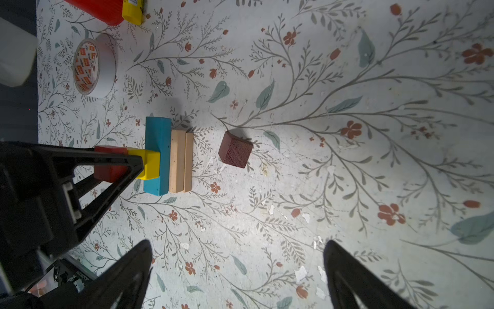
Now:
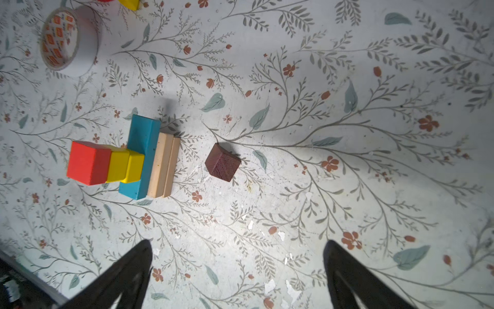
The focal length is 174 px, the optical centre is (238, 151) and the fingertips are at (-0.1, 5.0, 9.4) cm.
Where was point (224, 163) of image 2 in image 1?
[235, 149]
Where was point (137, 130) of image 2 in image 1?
[151, 130]
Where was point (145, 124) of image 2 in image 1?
[157, 123]
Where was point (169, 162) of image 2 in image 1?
[184, 157]
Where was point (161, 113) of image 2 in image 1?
[173, 113]
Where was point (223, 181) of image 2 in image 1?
[237, 168]
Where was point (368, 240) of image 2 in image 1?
[413, 212]
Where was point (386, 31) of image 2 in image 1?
out of view
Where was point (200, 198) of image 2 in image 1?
[219, 188]
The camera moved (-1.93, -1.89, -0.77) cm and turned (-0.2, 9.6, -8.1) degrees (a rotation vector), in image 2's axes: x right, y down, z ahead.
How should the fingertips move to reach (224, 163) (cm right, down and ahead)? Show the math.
Match in image 1: (235, 149)
Lens distortion: small
Without the rotation = (235, 149) rotated by (0.2, -9.6, 8.1) degrees = (206, 146)
Disparity in x = 206 - 224 = -18 px
Pixels from centre = 206 - 238 = -32 px
Depth = (focal length · move right - pixels from centre · move ahead) / disparity = (174 · (-1.93) - (-32) · (-0.77)) / (-18) = (-335.82 - 24.64) / (-18) = -360.46 / (-18) = 20.0 cm
Right of the camera = (x - centre x) · depth / focal length = (224 - 238) · 20.0 / 174 = -1.6 cm
Down from the camera = (y - centre y) · depth / focal length = (163 - 151) · 20.0 / 174 = 1.4 cm
Offset = (right, down, depth) - fingertips = (-1.6, 1.4, 20.0) - (-0.1, 5.0, 9.4) = (-1.5, -3.6, 10.6) cm
Between the fingers? no
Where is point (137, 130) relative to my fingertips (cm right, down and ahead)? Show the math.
Match in image 1: (151, 130)
Lens distortion: small
Without the rotation = (151, 130) rotated by (0.2, -9.6, 8.1) degrees = (115, 112)
Disparity in x = 115 - 137 = -22 px
Pixels from centre = 115 - 238 = -123 px
Depth = (focal length · move right - pixels from centre · move ahead) / disparity = (174 · (-1.93) - (-123) · (-0.77)) / (-22) = (-335.82 - 94.71) / (-22) = -430.53 / (-22) = 19.6 cm
Right of the camera ≈ -11.4 cm
Down from the camera ≈ -2.2 cm
Offset = (right, down, depth) - fingertips = (-11.4, -2.2, 19.6) - (-0.1, 5.0, 9.4) = (-11.3, -7.2, 10.2) cm
Between the fingers? no
